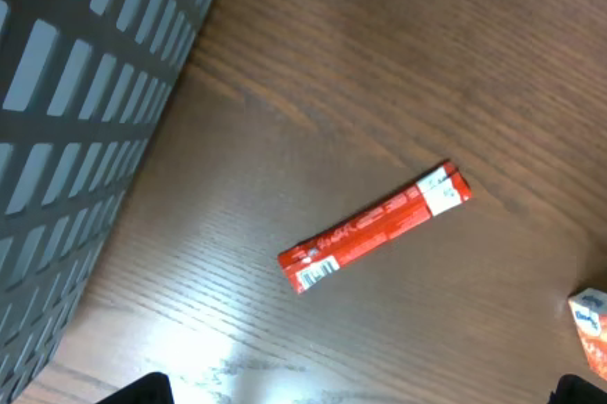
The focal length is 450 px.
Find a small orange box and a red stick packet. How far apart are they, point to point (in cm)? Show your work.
Small orange box: at (606, 317), depth ≈ 34.1 cm
Red stick packet: at (440, 191), depth ≈ 35.3 cm
Offset across the image ≈ 15.8 cm
Depth offset = 35.3 - 34.1 = 1.2 cm
Total distance = sqrt(offset across the image^2 + depth offset^2) = sqrt(15.8^2 + 1.2^2) = 15.8 cm
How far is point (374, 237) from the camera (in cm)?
35.2
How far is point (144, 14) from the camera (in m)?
0.18
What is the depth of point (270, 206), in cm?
34.9
